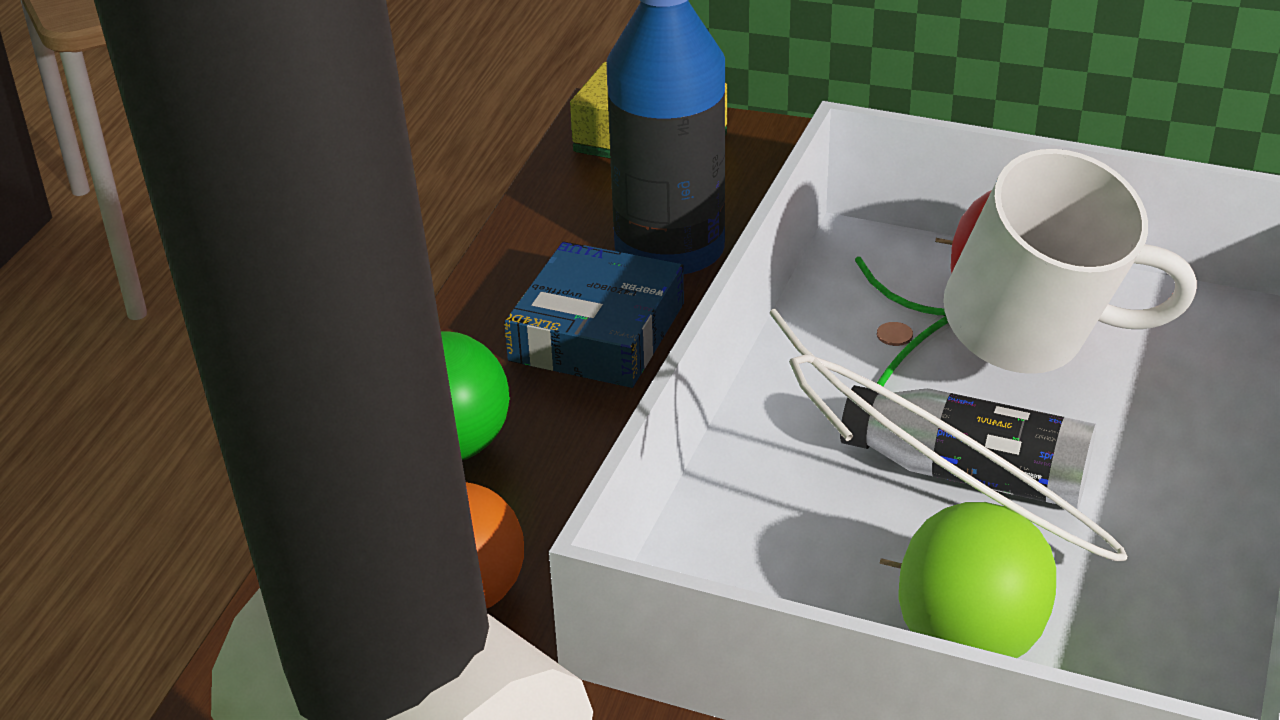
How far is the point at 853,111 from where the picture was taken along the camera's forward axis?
101.7 centimetres

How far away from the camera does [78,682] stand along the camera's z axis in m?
1.993

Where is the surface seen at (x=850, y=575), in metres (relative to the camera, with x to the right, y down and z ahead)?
(0.098, 0.101, 0.821)

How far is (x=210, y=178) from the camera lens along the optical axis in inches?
16.62

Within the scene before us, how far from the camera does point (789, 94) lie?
143.7cm

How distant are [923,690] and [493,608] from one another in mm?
214

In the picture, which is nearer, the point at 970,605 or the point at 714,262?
the point at 970,605

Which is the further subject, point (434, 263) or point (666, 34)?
point (434, 263)

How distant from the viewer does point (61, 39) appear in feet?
7.424

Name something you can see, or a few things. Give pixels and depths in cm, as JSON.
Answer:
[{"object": "coin", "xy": [894, 333], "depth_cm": 96.4}]

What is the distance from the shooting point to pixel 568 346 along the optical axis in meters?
0.938

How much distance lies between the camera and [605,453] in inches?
35.38

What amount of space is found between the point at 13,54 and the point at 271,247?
3011 mm

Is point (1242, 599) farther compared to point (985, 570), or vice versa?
point (1242, 599)

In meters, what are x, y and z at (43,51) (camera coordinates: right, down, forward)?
(-0.904, -0.467, 2.657)

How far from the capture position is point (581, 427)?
0.916 metres

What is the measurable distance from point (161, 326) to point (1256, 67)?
5.534 feet

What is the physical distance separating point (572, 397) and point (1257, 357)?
0.368 meters
